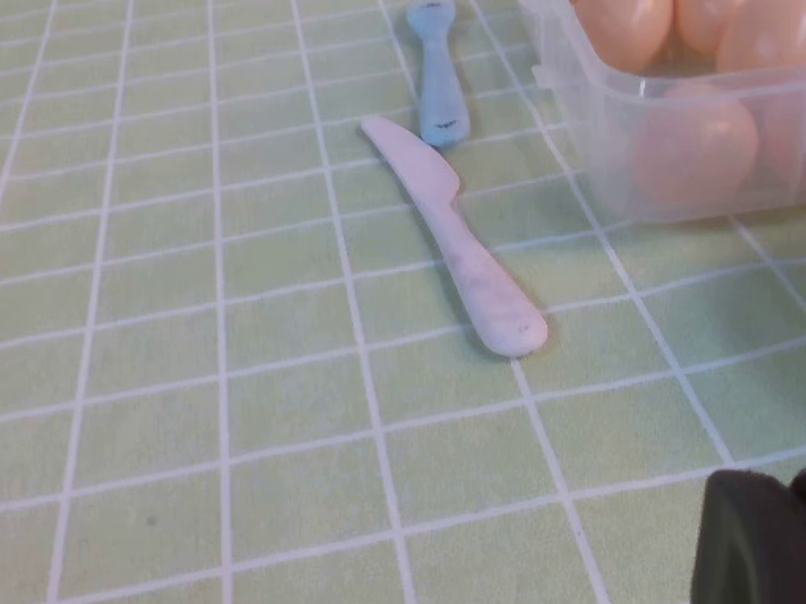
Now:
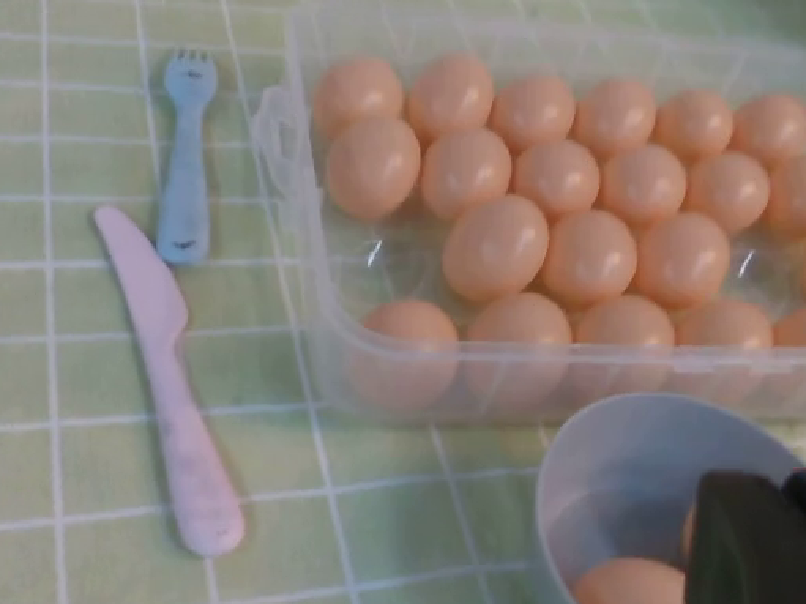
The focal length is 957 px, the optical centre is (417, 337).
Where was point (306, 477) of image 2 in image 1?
[606, 287]
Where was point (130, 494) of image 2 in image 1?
[426, 320]
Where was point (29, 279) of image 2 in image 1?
[310, 182]
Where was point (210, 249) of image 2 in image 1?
[472, 131]
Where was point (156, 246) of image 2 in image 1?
[421, 137]
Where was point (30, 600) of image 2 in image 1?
[344, 411]
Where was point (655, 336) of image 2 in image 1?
out of view
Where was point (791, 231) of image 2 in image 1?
out of view
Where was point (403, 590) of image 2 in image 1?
[739, 366]
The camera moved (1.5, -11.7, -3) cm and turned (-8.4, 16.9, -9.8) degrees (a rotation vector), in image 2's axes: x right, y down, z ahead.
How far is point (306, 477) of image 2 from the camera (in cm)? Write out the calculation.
Same point in image 1: (606, 287)
Lens distortion: small
Corrected for the turn = (606, 287) rotated by (8.4, -16.9, 9.8) degrees = (341, 155)
Shift in y = 155 − 477 = -322 px
Pixels from centre = 155 − 337 = -182 px
Depth = (focal length × move down − pixels from centre × move ahead) / shift = (957 × (-11.7) − (-182) × (-3)) / (-322) = (-11196.9 − 546) / (-322) = -11742.9 / (-322) = 36.5 cm
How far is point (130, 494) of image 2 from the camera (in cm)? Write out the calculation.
Same point in image 1: (426, 320)
Lens distortion: small
Corrected for the turn = (426, 320) rotated by (8.4, -16.9, 9.8) degrees = (151, 151)
Shift in y = 151 − 494 = -343 px
Pixels from centre = 151 − 337 = -186 px
Depth = (focal length × move down − pixels from centre × move ahead) / shift = (957 × (-11.7) − (-186) × (-3)) / (-343) = (-11196.9 − 558) / (-343) = -11754.9 / (-343) = 34.3 cm
